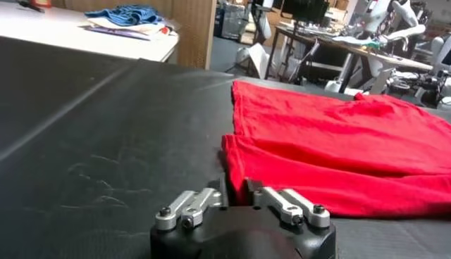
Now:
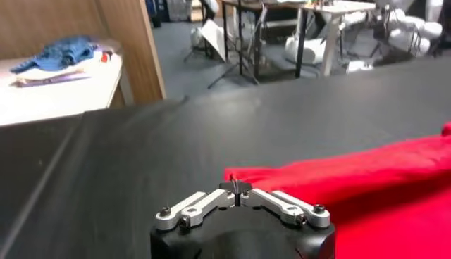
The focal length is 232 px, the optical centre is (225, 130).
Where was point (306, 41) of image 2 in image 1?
[347, 87]
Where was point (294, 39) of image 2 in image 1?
[336, 82]
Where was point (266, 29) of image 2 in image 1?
[310, 68]
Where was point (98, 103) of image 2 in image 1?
[152, 58]
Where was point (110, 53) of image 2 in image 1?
[170, 29]
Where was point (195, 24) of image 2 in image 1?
[243, 45]
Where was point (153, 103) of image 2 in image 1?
[204, 71]
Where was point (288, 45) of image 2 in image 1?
[329, 86]
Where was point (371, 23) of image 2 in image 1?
[424, 82]
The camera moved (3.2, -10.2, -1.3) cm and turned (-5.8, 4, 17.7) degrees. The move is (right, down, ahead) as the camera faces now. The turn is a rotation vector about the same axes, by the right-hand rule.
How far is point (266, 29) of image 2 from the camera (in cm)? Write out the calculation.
In image 1: (310, 68)
Lens distortion: small
Without the rotation = (310, 68) rotated by (5.8, -4, -17.7) degrees = (268, 23)
Disparity in y = 23 - 29 = -6 px, too small to triangulate
Estimated depth ≈ 373.4 cm
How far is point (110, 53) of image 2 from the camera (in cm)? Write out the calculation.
In image 1: (170, 29)
Lens distortion: small
Without the rotation = (170, 29) rotated by (5.8, -4, -17.7) degrees = (116, 23)
Disparity in y = 23 - 53 = -30 px
Pixels from centre = 23 - 130 = -107 px
Depth = (focal length × move down - pixels from centre × move ahead) / disparity = (232 × (-10.2) - (-107) × (-1.3)) / (-30) = (-2366.4 - 139.1) / (-30) = -2505.5 / (-30) = 83.5 cm
